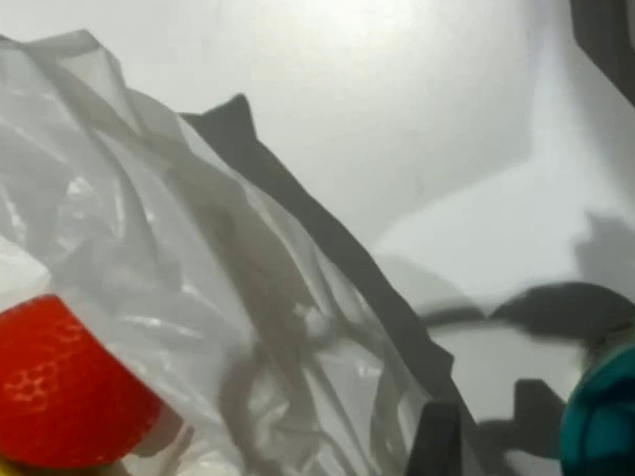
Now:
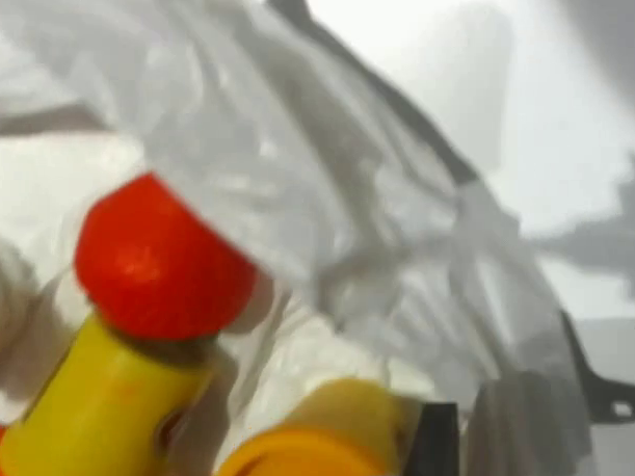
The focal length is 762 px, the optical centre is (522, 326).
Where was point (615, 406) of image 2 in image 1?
out of view
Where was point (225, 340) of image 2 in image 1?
[124, 460]
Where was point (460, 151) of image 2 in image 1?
[398, 295]
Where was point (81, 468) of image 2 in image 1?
out of view
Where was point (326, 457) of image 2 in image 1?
out of view
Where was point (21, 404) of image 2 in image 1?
out of view
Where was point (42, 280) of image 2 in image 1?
out of view
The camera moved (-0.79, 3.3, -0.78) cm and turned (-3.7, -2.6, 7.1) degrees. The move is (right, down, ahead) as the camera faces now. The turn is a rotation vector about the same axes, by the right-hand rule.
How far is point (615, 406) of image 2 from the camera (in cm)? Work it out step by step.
In image 1: out of view, so can't triangulate
Depth ≈ 24.5 cm
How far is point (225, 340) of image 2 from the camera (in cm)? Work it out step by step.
In image 1: (124, 460)
Lens distortion: small
With the camera's turn undone = (124, 460) rotated by (3.7, 2.6, -7.1) degrees = (187, 452)
Parallax in y = 452 − 340 = 112 px
Pixels from centre = 452 − 326 = 126 px
Depth = (focal length × move down − pixels from centre × move ahead) / parallax = (762 × 3.3 − 126 × (-0.78)) / 112 = (2514.6 − (-98.28)) / 112 = 2612.88 / 112 = 23.3 cm
